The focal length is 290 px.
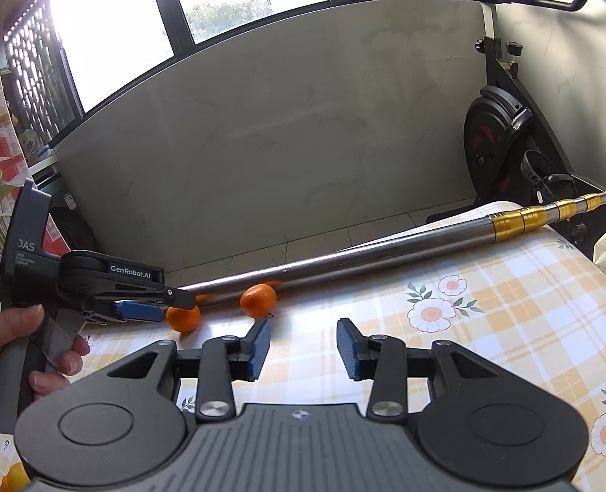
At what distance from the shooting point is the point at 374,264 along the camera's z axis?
0.272 m

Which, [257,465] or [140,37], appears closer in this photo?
[257,465]

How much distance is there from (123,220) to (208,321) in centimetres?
137.4

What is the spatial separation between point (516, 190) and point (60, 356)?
1.052 meters

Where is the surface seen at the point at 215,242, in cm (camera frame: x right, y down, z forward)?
(-42.7, -1.7, 140.0)

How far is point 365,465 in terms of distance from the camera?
0.125 ft

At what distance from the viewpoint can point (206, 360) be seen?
0.263ft

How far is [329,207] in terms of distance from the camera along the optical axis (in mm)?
1288

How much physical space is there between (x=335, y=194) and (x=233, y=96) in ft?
1.975

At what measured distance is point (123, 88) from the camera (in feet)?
3.630

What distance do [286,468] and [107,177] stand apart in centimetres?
159.7

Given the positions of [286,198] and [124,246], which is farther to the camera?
[124,246]

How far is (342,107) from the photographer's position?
3.497 feet

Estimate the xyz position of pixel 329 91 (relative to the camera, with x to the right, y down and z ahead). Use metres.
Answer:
(0.104, -0.604, 1.036)

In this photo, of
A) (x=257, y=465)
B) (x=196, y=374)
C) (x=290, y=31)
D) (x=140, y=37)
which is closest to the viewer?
(x=257, y=465)

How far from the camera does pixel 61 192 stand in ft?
3.883

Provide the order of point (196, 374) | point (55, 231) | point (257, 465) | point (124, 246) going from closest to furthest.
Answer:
point (257, 465) → point (196, 374) → point (55, 231) → point (124, 246)

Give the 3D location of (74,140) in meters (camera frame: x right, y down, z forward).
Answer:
(-1.196, -0.565, 1.121)

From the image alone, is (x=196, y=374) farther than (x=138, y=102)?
No

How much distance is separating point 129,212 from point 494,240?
1541mm

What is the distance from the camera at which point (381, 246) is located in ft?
0.898

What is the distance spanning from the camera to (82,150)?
3.767ft

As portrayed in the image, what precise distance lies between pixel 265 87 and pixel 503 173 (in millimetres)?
924
